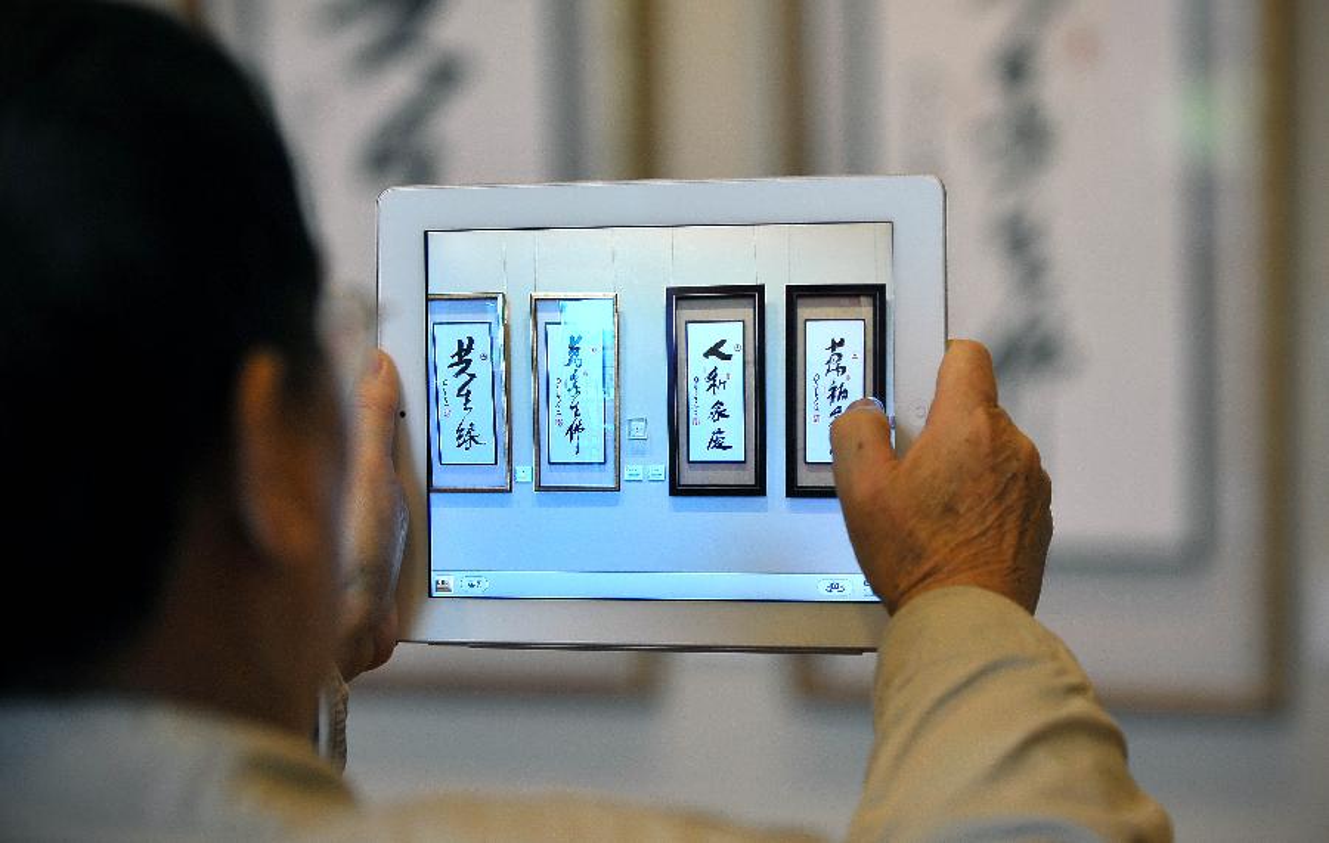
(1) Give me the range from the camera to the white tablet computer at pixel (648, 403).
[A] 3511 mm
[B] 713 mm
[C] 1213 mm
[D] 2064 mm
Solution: B
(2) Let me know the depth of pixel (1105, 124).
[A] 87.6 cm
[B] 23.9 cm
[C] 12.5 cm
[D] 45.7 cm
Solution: A
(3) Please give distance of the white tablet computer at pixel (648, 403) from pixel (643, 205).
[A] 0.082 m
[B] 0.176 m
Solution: A
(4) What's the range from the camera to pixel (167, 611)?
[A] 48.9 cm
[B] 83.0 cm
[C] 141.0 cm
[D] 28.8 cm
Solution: A
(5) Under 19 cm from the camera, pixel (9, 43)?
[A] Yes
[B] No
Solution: B
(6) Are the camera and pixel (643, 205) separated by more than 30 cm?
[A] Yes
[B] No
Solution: A
